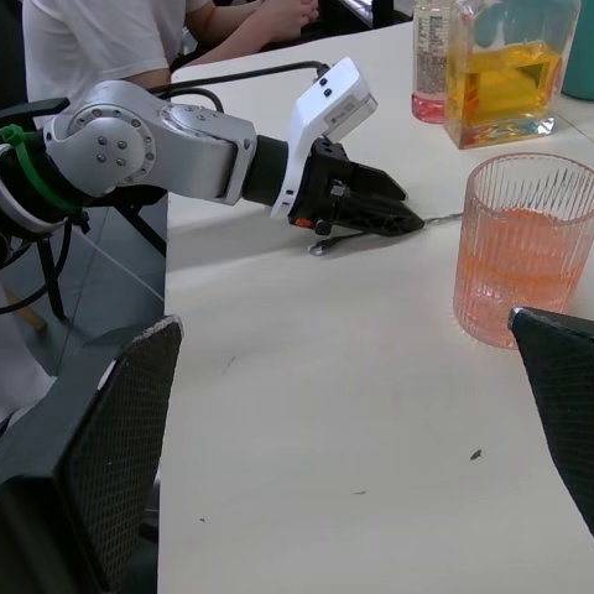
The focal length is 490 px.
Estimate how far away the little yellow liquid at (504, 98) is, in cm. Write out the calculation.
Real span ≈ 8.2 cm
Endpoints: (497, 51), (511, 139)
Apparent span = sqrt((511 - 497)^2 + (139 - 51)^2) = 89 px
Depth = focal length * real span / apparent span = 490 * 8.2 / 89 = 45.1 cm
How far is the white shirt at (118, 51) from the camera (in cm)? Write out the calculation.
Real span ≈ 28.9 cm
Endpoints: (25, 51), (177, 51)
Apparent span = 177 - 25 = 152 px
Depth = focal length * real span / apparent span = 490 * 28.9 / 152 = 93.2 cm
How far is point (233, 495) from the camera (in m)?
0.254
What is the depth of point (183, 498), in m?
0.256
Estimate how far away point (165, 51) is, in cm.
100.4
